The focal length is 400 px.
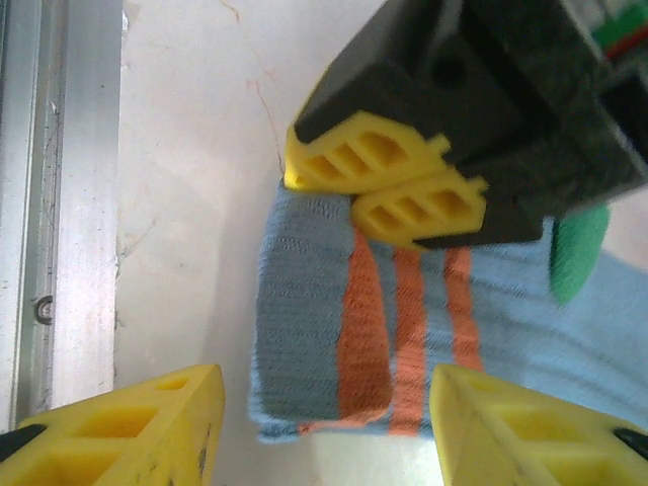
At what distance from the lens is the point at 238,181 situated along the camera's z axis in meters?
0.138

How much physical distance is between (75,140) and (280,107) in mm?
71

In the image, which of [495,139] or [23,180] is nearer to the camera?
[495,139]

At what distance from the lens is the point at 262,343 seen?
10.8 centimetres

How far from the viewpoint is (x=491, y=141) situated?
70 mm

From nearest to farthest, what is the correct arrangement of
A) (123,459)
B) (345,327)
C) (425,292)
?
(123,459) < (345,327) < (425,292)

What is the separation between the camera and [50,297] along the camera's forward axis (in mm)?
118

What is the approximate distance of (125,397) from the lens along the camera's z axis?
0.241 feet

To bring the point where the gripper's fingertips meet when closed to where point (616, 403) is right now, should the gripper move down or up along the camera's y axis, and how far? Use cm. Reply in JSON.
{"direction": "down", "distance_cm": 3.0}

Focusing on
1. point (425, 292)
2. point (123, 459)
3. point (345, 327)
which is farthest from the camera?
point (425, 292)

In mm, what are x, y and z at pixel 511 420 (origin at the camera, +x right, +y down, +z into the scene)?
(34, 32, 71)

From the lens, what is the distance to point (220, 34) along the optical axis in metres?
0.150

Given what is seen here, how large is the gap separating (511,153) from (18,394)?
0.458 ft

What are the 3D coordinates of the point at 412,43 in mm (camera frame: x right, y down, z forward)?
(16, -35, 68)

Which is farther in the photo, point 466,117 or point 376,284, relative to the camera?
point 376,284

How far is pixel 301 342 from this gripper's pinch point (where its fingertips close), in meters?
0.019

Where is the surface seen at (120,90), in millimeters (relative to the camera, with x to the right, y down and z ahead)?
(-69, -52, 134)

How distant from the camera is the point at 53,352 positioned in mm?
115

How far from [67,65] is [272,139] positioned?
0.245 ft

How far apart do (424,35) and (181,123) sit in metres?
0.096

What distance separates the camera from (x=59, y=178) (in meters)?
0.126

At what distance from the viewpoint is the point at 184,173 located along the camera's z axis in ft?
0.436

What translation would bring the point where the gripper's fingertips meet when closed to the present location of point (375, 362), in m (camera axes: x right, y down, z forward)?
(0.014, 0.001, 0.021)

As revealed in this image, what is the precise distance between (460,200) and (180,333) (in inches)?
3.47

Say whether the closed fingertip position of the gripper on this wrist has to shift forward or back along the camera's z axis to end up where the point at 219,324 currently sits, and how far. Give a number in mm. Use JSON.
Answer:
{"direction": "forward", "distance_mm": 30}

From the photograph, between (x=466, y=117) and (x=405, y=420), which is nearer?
(x=466, y=117)

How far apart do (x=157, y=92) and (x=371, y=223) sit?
8.9 cm
